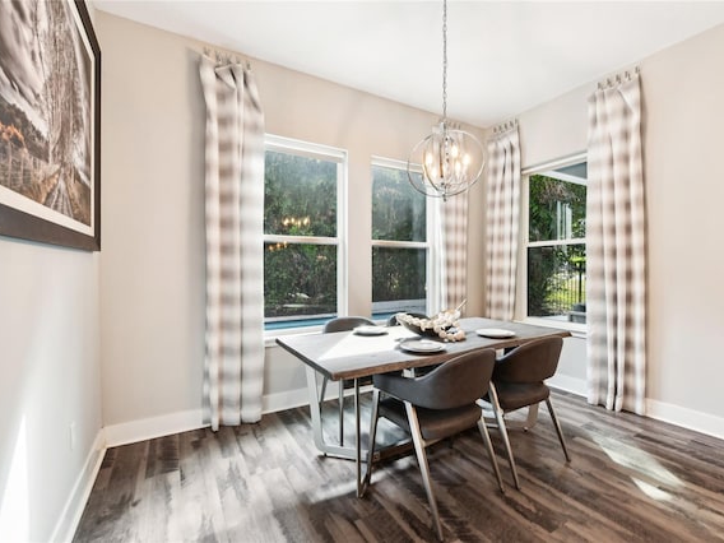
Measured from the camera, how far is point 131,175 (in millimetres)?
2673

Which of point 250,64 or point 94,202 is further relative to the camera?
point 250,64

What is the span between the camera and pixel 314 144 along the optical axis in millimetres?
3405

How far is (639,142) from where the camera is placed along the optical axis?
2.96 m

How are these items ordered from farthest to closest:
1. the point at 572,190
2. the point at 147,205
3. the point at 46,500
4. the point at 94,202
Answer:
the point at 572,190
the point at 147,205
the point at 94,202
the point at 46,500

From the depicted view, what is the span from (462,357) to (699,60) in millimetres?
2996

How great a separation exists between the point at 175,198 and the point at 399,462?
2.45m

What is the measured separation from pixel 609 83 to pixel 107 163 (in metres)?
4.09

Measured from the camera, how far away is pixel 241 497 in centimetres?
200

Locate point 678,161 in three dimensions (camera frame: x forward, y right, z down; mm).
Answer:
(2773, 2487, -864)

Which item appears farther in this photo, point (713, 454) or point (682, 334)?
point (682, 334)

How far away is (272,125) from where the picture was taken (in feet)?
10.5

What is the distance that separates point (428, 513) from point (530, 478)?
2.28 ft

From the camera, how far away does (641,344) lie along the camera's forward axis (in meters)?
2.93

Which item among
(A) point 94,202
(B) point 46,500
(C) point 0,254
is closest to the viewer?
(C) point 0,254

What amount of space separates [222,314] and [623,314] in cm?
330

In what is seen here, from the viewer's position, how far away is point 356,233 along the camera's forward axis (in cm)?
358

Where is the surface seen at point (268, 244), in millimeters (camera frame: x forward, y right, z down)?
(3296, -821, -241)

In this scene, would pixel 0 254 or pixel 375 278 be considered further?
pixel 375 278

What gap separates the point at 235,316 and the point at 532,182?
3.41 meters

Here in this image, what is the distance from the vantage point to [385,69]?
3229mm

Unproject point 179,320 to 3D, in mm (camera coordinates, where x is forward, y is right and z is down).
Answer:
(2845, -1373, 371)

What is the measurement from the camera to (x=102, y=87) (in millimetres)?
2574
